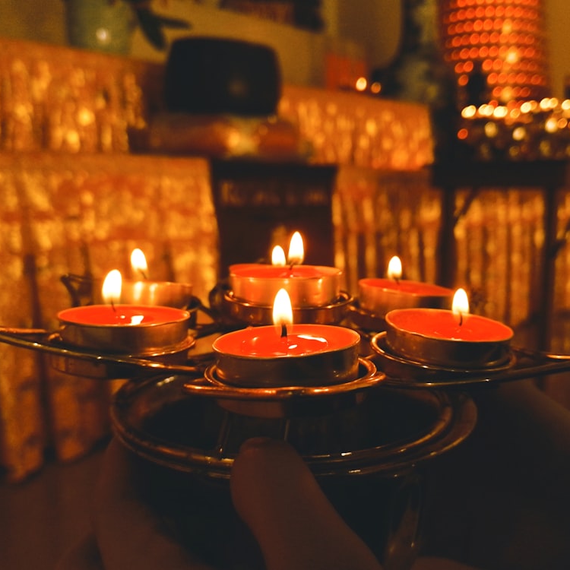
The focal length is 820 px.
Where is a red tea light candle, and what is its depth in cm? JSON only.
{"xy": [287, 353], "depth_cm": 22.0}
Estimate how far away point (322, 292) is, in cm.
27.4
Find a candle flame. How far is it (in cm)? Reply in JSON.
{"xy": [283, 311], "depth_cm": 23.2}
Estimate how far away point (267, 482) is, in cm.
20.4
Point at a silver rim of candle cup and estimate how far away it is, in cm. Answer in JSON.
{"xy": [290, 368], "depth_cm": 20.8}
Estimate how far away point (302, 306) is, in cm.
27.0
